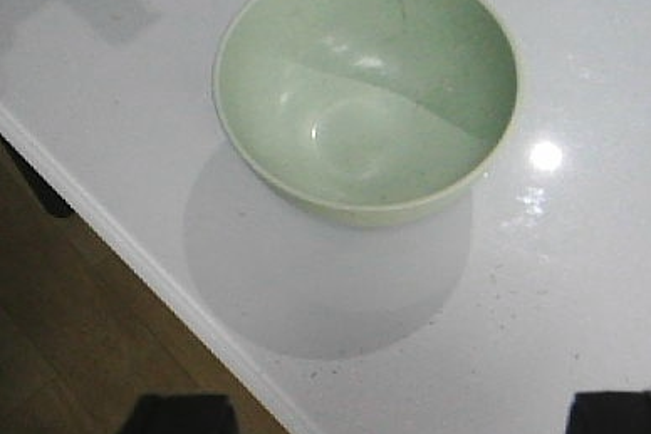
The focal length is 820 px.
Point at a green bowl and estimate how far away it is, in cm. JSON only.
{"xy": [364, 72], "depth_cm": 41.1}
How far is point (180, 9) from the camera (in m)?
0.443
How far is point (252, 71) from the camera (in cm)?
36.8
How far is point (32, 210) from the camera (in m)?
1.150
